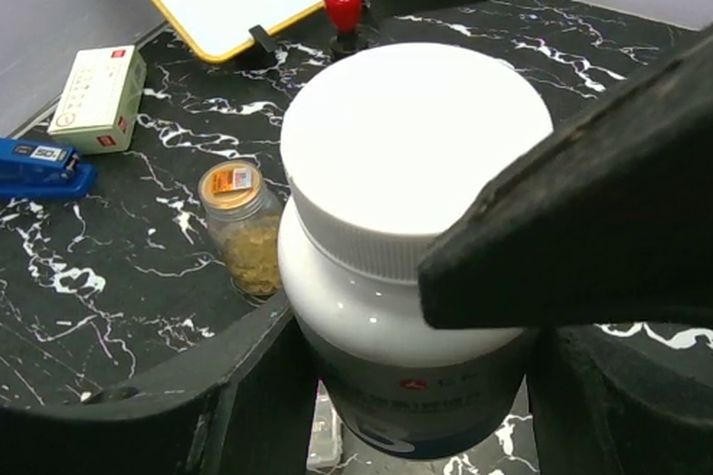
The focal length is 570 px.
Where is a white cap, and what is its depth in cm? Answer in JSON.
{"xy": [393, 137], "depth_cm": 7.8}
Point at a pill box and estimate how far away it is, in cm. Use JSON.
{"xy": [92, 120], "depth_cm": 48.3}
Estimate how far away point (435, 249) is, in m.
0.07
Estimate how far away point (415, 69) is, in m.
0.09
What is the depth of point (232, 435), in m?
0.08
